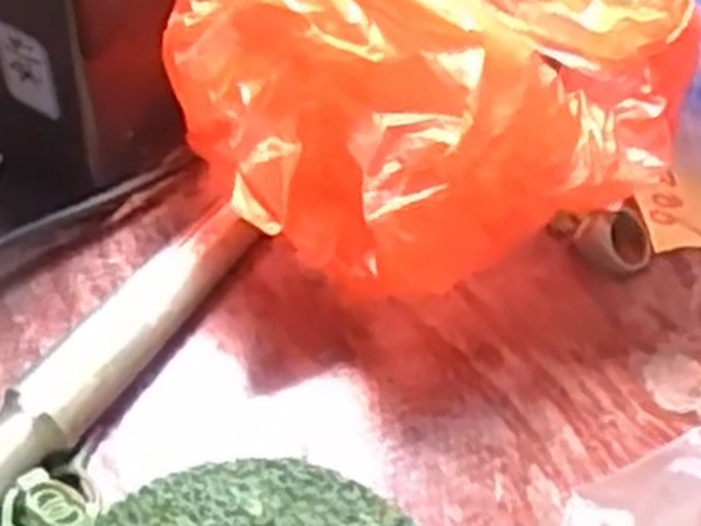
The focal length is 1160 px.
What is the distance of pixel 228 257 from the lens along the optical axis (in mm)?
362

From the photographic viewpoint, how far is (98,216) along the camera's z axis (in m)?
0.374

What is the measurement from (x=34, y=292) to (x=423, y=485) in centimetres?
13.5

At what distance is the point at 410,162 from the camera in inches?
11.94

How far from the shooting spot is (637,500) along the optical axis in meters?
0.277

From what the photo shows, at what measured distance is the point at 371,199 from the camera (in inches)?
12.12

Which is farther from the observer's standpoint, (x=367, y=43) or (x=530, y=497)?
(x=530, y=497)

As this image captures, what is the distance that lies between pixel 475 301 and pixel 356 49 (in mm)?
109

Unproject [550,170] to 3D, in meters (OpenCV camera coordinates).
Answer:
(0.056, -0.026, 0.331)

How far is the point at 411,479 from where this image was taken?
0.340 m

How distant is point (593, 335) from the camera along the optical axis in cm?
37.5

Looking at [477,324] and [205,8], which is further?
[477,324]

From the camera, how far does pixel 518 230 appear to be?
344mm

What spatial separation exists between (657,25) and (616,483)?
12.2 centimetres

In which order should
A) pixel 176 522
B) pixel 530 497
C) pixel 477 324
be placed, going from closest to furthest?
pixel 176 522, pixel 530 497, pixel 477 324

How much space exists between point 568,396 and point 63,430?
152 mm

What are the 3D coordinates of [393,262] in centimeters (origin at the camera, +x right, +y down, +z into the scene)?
(1.1, 0.0, 31.4)

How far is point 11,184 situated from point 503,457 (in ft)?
0.596

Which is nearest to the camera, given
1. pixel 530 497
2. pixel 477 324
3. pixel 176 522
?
pixel 176 522

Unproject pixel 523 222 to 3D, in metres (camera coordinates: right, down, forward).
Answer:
(0.050, -0.012, 0.342)

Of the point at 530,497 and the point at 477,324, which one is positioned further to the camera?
the point at 477,324

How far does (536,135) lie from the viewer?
1.059 feet
